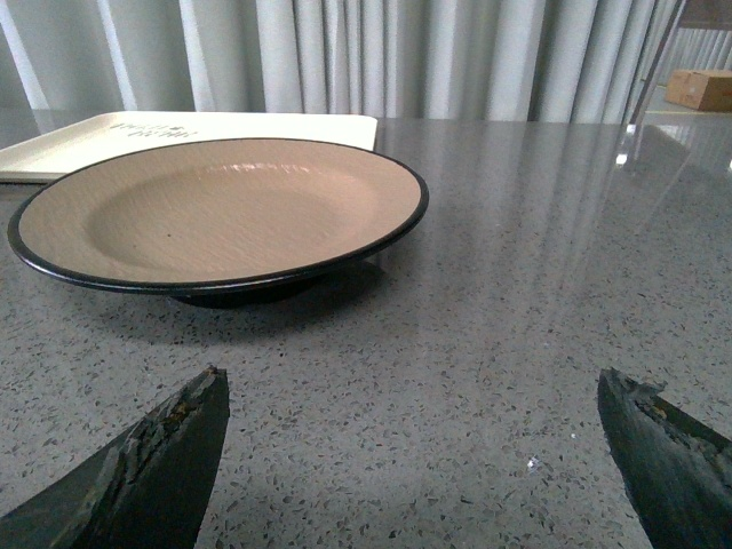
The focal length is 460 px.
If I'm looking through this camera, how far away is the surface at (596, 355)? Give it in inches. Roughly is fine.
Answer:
It's roughly 9 in from the lens.
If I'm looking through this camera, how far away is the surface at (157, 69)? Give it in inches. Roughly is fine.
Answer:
It's roughly 27 in from the lens.
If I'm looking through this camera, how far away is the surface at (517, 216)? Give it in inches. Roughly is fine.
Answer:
It's roughly 14 in from the lens.
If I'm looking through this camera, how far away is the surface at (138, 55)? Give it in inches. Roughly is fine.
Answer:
It's roughly 27 in from the lens.
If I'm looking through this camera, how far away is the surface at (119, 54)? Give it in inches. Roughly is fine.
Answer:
It's roughly 26 in from the lens.
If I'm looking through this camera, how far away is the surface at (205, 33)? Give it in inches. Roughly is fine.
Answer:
It's roughly 25 in from the lens.
